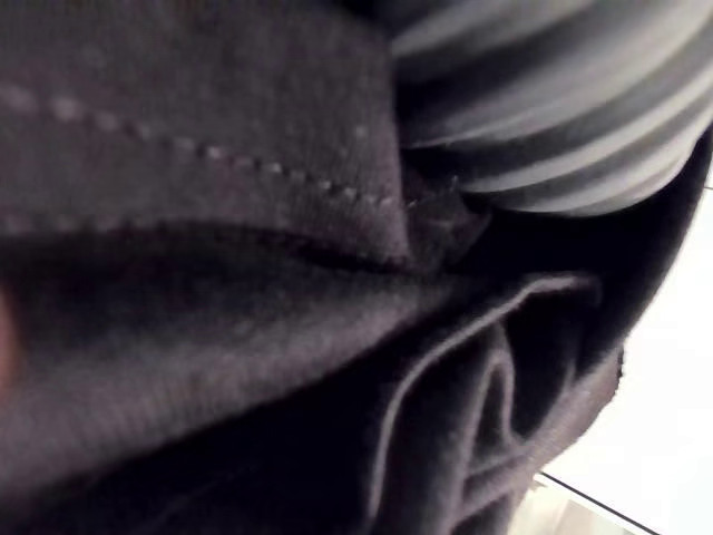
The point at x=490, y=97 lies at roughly 62 millimetres from the camera.
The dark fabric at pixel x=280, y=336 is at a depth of 48 millimetres.
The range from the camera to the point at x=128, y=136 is 39 millimetres.
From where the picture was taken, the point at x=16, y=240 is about 35 millimetres away.
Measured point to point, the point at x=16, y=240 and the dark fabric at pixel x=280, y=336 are 30 millimetres apart.
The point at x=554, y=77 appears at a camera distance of 61 millimetres.
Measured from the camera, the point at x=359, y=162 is 51 millimetres away.
